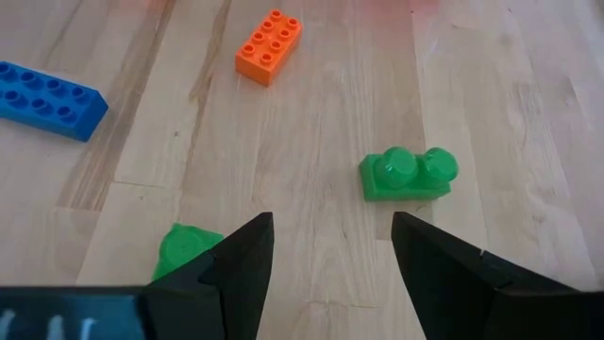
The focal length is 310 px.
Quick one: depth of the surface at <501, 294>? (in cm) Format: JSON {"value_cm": 5.5}
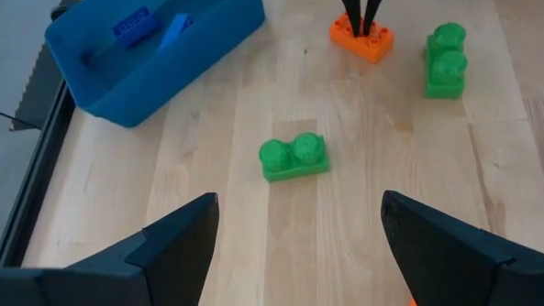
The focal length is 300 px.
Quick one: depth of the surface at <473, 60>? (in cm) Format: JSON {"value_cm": 29.1}
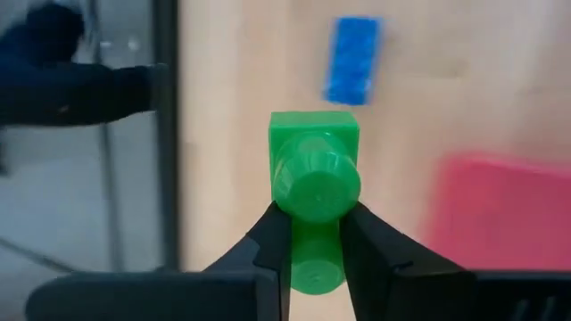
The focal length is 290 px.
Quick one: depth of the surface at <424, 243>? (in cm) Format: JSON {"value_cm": 25.3}
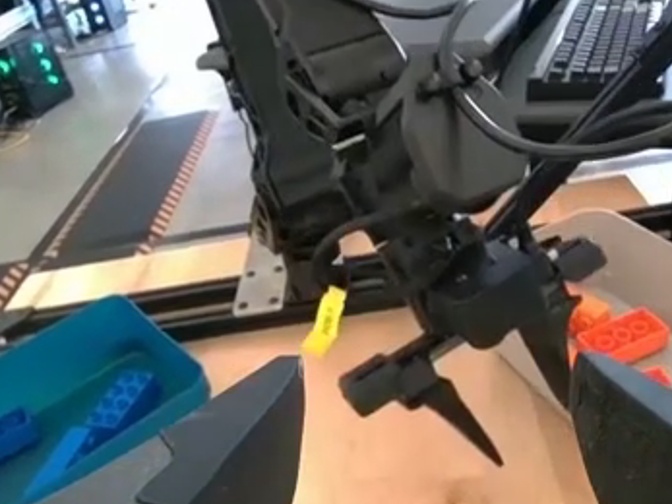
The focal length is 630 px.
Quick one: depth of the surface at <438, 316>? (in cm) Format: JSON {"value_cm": 35.4}
